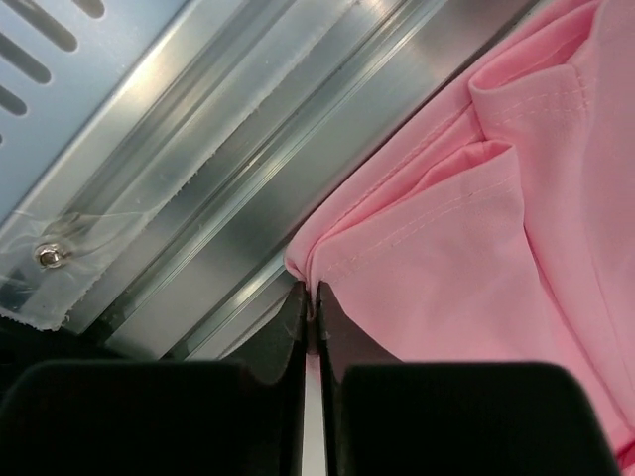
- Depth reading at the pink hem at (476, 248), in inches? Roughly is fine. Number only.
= 6
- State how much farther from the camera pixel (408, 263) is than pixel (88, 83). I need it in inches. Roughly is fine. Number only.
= 2
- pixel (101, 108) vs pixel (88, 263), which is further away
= pixel (88, 263)
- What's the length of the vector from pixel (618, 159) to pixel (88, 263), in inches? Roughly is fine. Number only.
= 8
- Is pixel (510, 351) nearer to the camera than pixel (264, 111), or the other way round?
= pixel (264, 111)
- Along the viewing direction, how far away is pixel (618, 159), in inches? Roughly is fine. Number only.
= 6
